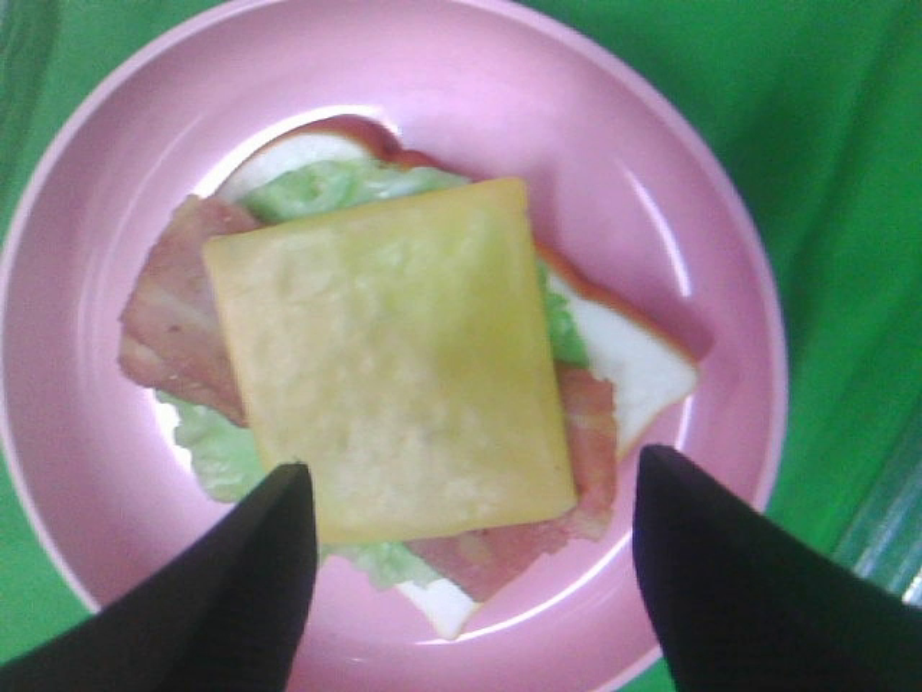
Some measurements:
Determine the axial distance between the fingertips and the plate at pixel (484, 85).
Looks like 9.6 cm.
distance from fingertips to the cheese at pixel (382, 323)?
Around 7.7 cm, I'd say.
How much do the fingers need to go left or right to get in line with the plate at pixel (484, 85)?
Probably 0.8 cm right.
